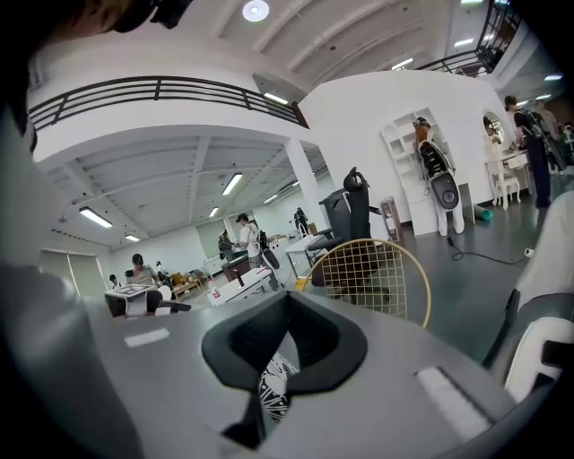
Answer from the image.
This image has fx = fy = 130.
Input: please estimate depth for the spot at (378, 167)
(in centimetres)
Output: 210.0 cm
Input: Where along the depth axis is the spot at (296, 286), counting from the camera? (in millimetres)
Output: 1837 mm
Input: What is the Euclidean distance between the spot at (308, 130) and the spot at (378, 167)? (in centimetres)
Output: 175.8 cm
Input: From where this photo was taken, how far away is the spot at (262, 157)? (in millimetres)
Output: 3041 mm
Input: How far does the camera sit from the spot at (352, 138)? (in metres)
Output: 2.247 m
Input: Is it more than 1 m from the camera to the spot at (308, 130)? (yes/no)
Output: yes
